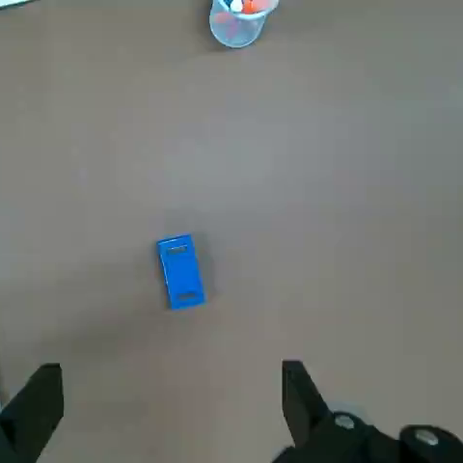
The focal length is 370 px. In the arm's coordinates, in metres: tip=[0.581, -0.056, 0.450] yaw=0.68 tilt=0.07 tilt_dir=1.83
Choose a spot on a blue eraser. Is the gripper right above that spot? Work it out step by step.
Blue eraser: at (177, 251)
Spot straight below the gripper: (184, 255)
Gap right in the picture ~ -0.011 m
Gap up in the picture ~ 0.006 m
Picture right, in the arm's axes = (cos(yaw), sin(yaw)) = (cos(0.68), sin(0.68)) = (0.778, 0.629)
Picture up, in the arm's axes = (-sin(yaw), cos(yaw)) = (-0.629, 0.778)
Move = gap right * picture right + gap up * picture up = -0.011 * (0.778, 0.629) + 0.006 * (-0.629, 0.778) = (-0.012, -0.002) m
Goal = tip + move = (0.581, -0.056) + (-0.012, -0.002) = (0.569, -0.058) m
Length of the move = sqrt((-0.012)**2 + (-0.002)**2) = 0.012 m
Lined up (within 0.02 m)? 0.012 < 0.02, so yes
